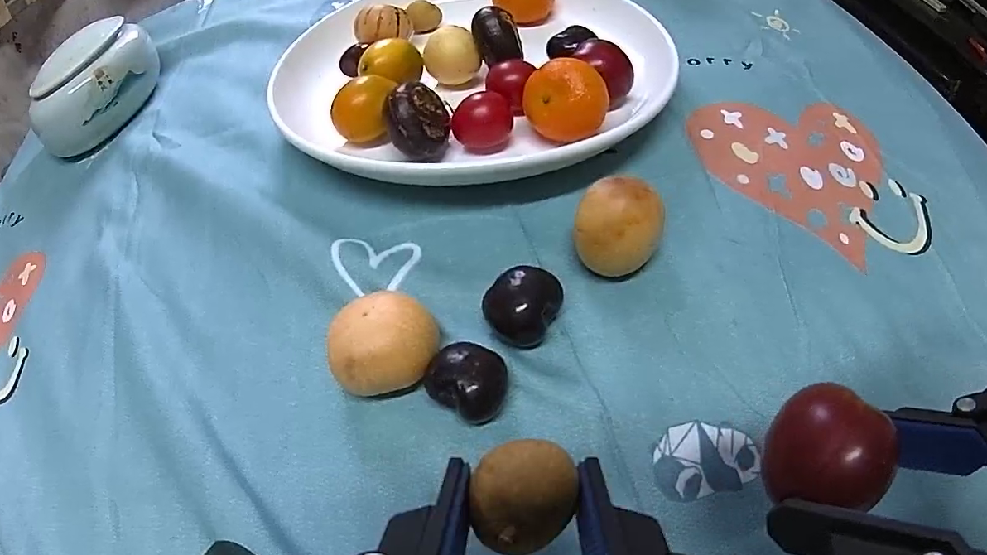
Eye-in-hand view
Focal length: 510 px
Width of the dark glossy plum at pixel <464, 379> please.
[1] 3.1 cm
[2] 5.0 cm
1
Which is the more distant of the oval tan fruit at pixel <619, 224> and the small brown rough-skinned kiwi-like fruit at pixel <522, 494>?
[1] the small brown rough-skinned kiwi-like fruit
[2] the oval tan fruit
2
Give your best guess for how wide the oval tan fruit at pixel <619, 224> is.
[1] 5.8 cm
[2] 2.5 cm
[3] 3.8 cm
3
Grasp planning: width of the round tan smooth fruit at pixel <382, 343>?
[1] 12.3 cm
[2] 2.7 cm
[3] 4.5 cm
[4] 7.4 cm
3
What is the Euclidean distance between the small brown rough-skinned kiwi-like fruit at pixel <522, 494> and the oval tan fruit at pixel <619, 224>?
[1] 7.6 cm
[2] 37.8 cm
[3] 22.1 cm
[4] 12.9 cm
4
